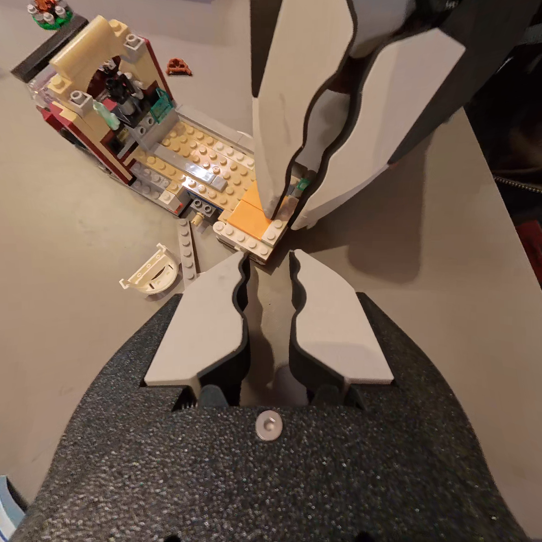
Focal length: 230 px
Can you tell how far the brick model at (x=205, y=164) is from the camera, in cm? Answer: 14.7 centimeters.
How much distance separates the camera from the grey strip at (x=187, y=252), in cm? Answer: 14.7 centimeters.
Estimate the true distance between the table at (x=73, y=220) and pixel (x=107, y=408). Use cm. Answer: 16.2 centimeters.
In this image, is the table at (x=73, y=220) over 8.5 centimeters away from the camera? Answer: Yes.
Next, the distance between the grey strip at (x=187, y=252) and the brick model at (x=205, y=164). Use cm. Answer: 5.8 centimeters.
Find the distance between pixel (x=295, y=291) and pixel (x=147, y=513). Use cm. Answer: 7.9 centimeters.
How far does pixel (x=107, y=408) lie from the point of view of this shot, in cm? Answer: 5.6 centimeters.
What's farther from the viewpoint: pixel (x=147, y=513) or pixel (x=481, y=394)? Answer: Pixel (x=481, y=394).
